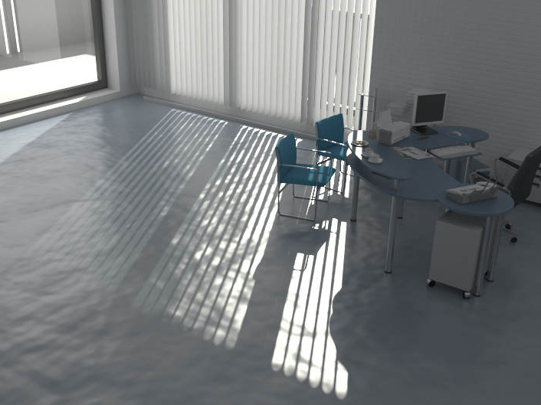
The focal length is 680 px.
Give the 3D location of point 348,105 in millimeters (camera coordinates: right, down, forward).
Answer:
(988, -1232, 8606)

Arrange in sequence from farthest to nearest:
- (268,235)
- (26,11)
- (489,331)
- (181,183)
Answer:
1. (26,11)
2. (181,183)
3. (268,235)
4. (489,331)

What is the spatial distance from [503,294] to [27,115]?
6.76m

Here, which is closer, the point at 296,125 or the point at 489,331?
the point at 489,331

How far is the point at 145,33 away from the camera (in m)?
10.3

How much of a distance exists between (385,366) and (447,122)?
13.4 ft

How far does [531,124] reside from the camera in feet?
24.0

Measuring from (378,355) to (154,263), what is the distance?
2.16 metres

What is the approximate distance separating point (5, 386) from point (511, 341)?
3.47 meters

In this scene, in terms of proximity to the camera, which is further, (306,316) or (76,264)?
(76,264)

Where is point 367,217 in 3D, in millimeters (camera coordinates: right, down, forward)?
(976, 154, 6792)

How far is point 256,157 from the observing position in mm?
8339

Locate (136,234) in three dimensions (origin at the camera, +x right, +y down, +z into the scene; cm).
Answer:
(-124, 30, 635)

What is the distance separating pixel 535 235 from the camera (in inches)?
256

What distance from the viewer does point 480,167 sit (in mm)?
6988

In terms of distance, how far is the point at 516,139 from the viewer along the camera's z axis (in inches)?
294

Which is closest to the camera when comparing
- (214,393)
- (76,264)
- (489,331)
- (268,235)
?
(214,393)

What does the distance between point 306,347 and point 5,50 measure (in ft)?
21.6

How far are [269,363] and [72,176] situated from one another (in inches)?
157

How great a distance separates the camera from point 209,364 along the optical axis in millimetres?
4580

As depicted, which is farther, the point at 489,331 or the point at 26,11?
the point at 26,11

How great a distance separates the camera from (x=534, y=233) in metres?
6.52

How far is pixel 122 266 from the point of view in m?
5.80
